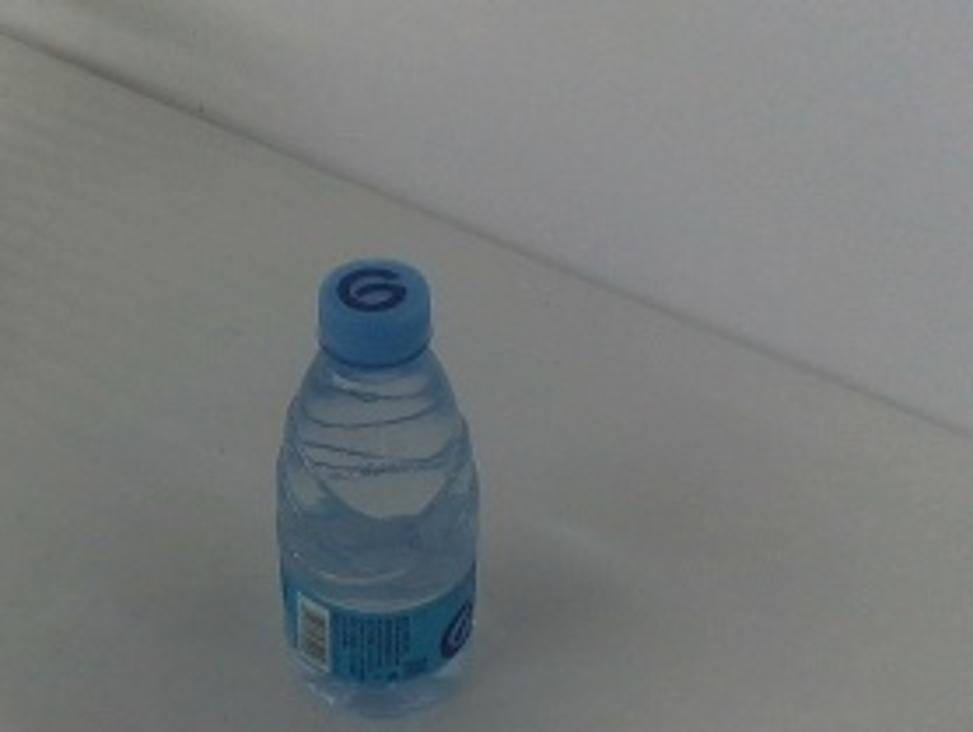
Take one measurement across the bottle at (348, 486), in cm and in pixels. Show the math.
Actual size ≈ 6.1 cm
Edges: (278, 486), (477, 486)
Apparent size = 477 - 278 = 199 px
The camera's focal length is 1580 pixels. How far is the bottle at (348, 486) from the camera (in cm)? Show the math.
Depth = focal length · actual size / apparent size = 1580 · 6.1 / 199 = 48.4 cm
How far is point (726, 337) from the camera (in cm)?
68.5
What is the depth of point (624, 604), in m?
0.595
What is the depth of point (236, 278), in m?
0.715
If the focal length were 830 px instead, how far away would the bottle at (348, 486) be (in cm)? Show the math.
Depth = focal length · actual size / apparent size = 830 · 6.1 / 199 = 25.4 cm
